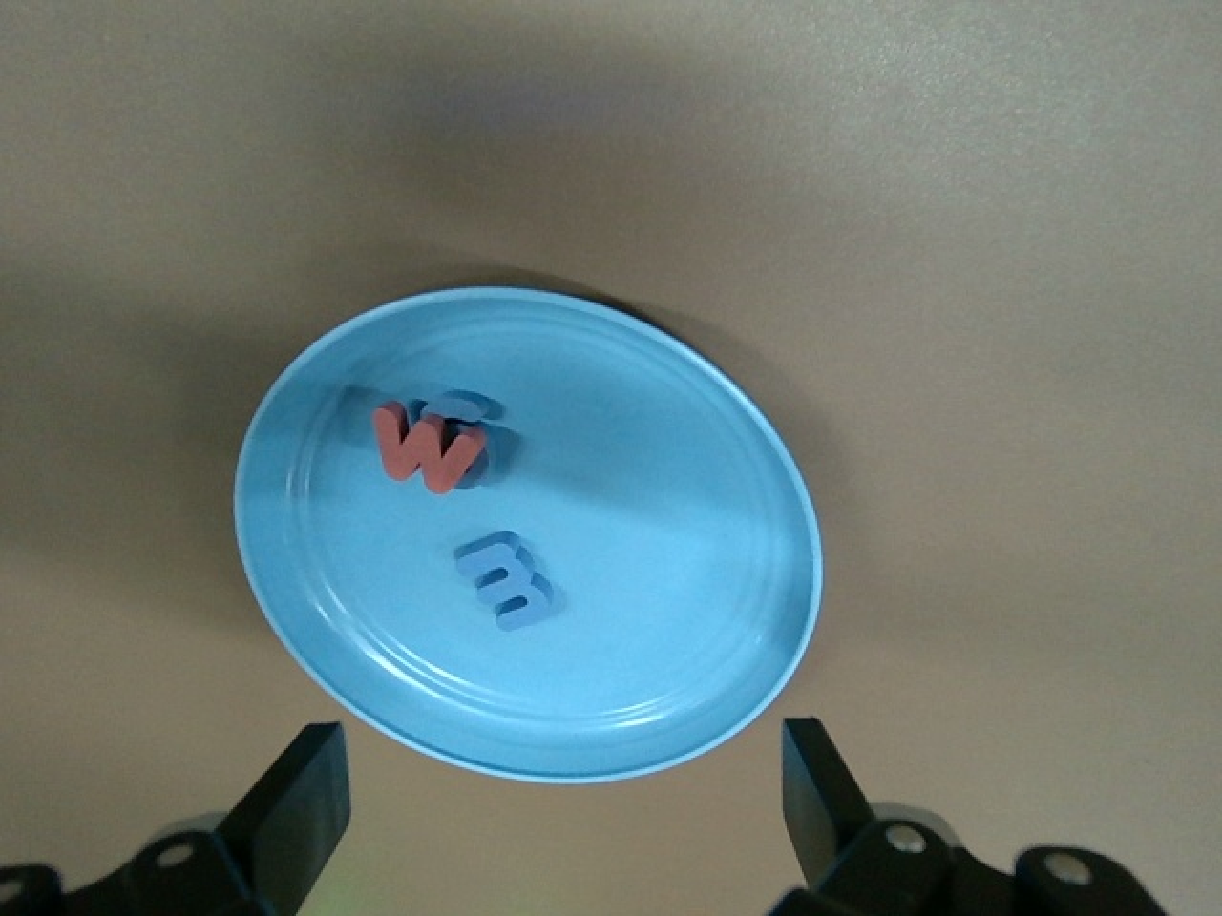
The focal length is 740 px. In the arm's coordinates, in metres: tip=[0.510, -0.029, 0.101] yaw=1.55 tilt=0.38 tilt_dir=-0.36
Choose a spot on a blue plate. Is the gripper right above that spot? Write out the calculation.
Blue plate: at (652, 495)
Where the gripper would land: (617, 506)
Offset right in the image ≈ 0.012 m
Offset up in the image ≈ 0.005 m
Image right, in the arm's axes = (cos(yaw), sin(yaw)) = (cos(1.55), sin(1.55)) = (0.021, 1.000)
Image up, in the arm's axes = (-sin(yaw), cos(yaw)) = (-1.000, 0.021)
Move = offset right × image right + offset up × image up = 0.012 × (0.021, 1.000) + 0.005 × (-1.000, 0.021) = (-0.005, 0.012) m
Goal = tip + move = (0.510, -0.029) + (-0.005, 0.012) = (0.505, -0.017) m
Distance to move = √((-0.005)² + 0.012²) = 0.013 m
Lined up (within 0.02 m)? 0.013 < 0.02, so yes
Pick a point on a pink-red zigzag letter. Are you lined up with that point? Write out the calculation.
Pink-red zigzag letter: at (413, 449)
Where the gripper would land: (617, 506)
Offset right in the image ≈ -0.063 m
Offset up in the image ≈ 0.026 m
Image right, in the arm's axes = (cos(yaw), sin(yaw)) = (cos(1.55), sin(1.55)) = (0.021, 1.000)
Image up, in the arm's axes = (-sin(yaw), cos(yaw)) = (-1.000, 0.021)
Move = offset right × image right + offset up × image up = -0.063 × (0.021, 1.000) + 0.026 × (-1.000, 0.021) = (-0.027, -0.062) m
Goal = tip + move = (0.510, -0.029) + (-0.027, -0.062) = (0.483, -0.091) m
Distance to move = √((-0.027)² + (-0.062)²) = 0.068 m
Lined up (within 0.02 m)? 0.068 ≥ 0.02, so no
